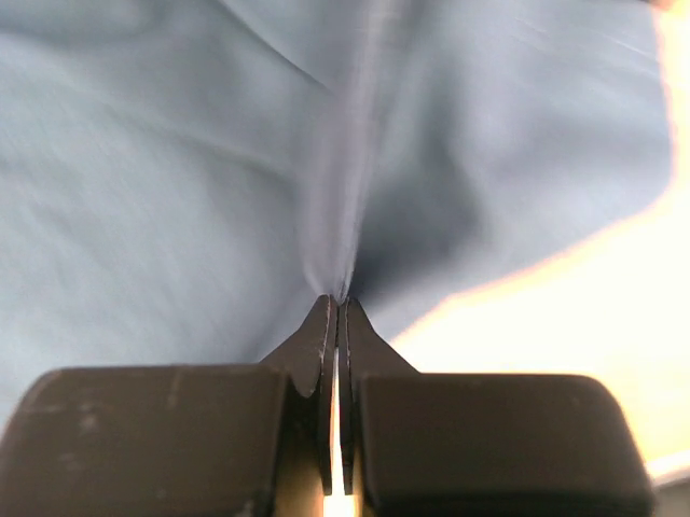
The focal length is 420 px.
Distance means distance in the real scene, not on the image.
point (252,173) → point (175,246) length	5.3 cm
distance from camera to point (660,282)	23.1 cm
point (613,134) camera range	18.9 cm
